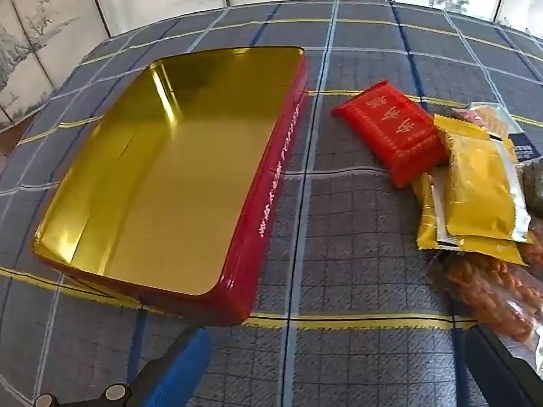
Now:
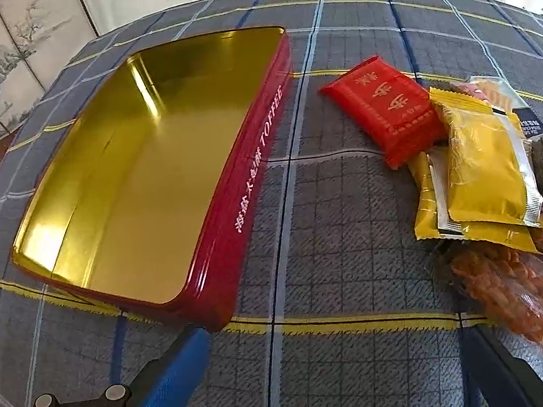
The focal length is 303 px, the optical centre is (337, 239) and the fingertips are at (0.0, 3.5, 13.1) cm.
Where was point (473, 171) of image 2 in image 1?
[469, 192]
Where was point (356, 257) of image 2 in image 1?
[364, 264]
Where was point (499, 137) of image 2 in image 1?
[494, 162]
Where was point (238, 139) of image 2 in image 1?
[265, 153]
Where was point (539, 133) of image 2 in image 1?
[531, 158]
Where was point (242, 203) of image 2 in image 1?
[265, 211]
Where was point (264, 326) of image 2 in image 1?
[280, 321]
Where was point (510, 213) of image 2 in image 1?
[500, 229]
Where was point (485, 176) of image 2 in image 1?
[479, 197]
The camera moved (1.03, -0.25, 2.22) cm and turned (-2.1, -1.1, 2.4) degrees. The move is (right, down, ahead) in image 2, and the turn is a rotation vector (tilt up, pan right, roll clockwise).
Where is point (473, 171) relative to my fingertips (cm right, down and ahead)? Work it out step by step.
Same point in image 1: (469, 192)
Lens distortion: too large to triangulate
Depth ≈ 14.6 cm
Right of the camera ≈ 7.2 cm
Down from the camera ≈ -3.6 cm
Offset = (right, down, depth) − fingertips = (7.2, -3.6, 14.6) − (0.0, 3.5, 13.1) = (7.2, -7.1, 1.5) cm
Would the fingertips close on that exact spot? no
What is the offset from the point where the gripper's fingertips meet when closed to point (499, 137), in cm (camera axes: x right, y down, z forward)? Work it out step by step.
Same point in image 1: (494, 162)
Lens distortion: too large to triangulate
Depth ≈ 16.0 cm
Right of the camera ≈ 10.0 cm
Down from the camera ≈ -6.3 cm
Offset = (right, down, depth) − fingertips = (10.0, -6.3, 16.0) − (0.0, 3.5, 13.1) = (10.0, -9.8, 2.9) cm
Would the fingertips close on that exact spot? no
